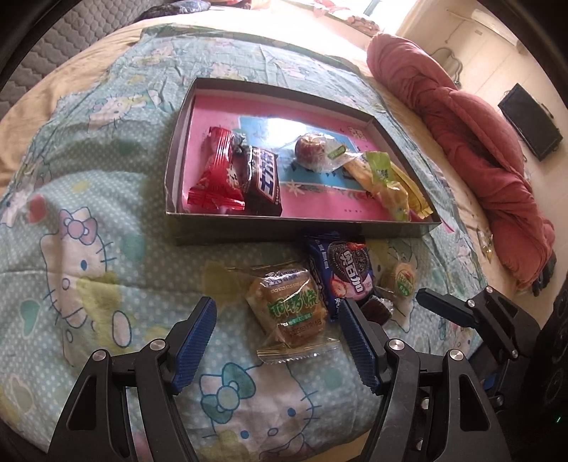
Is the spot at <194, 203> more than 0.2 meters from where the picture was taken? no
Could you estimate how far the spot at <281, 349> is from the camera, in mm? 120 millimeters
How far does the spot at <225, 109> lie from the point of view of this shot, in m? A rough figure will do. 0.23 meters
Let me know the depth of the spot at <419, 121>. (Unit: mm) 584 millimeters
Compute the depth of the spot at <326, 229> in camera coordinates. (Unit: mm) 165 millimeters
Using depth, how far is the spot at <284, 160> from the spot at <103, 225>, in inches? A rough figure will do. 7 inches
